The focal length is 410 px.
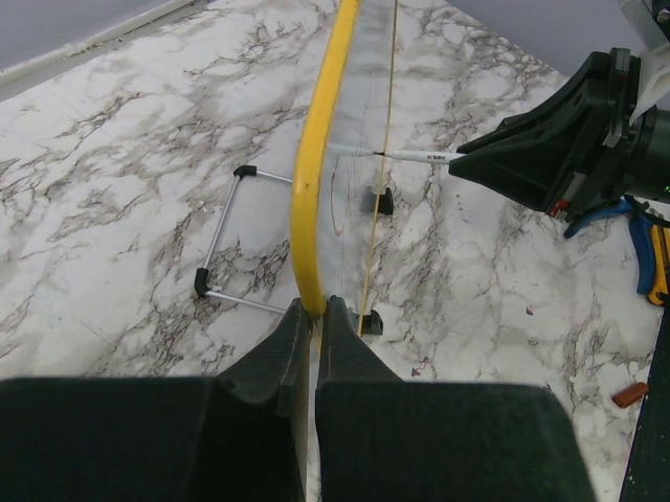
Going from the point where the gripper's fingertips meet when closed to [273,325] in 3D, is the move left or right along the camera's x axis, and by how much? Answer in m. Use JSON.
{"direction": "left", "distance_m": 0.051}

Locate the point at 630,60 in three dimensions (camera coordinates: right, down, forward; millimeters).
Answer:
(181, -122, 251)

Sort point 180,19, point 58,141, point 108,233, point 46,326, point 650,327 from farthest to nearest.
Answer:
point 180,19, point 650,327, point 58,141, point 108,233, point 46,326

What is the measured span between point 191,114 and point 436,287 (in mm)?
329

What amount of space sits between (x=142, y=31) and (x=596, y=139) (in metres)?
0.522

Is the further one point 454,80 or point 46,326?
point 454,80

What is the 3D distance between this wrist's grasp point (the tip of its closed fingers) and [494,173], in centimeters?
22.9

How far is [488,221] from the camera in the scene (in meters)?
0.480

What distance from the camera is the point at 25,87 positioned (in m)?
0.432

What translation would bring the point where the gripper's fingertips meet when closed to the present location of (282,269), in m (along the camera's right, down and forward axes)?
(-0.047, -0.006, 0.241)

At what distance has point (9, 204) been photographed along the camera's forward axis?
364 millimetres

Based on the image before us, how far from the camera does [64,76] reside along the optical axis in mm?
446

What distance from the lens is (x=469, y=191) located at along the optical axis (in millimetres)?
496

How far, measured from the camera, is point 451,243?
0.453 m

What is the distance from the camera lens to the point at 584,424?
385mm

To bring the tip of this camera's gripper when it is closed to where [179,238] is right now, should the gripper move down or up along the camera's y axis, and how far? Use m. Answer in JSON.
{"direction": "up", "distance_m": 0.035}

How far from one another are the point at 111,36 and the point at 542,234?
1.891 ft

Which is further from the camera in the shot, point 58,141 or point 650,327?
point 650,327

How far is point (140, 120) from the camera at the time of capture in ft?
1.440

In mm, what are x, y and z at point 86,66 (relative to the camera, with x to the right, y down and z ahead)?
(-286, -216, 460)

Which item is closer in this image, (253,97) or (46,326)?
(46,326)

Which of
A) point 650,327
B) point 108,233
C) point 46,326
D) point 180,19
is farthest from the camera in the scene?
point 180,19

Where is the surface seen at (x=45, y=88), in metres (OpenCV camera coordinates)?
(-0.313, -0.180, 0.434)

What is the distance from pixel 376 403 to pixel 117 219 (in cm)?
40.7

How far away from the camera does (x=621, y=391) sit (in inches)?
16.08

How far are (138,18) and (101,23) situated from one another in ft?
0.147

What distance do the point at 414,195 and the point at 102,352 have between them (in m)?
0.347
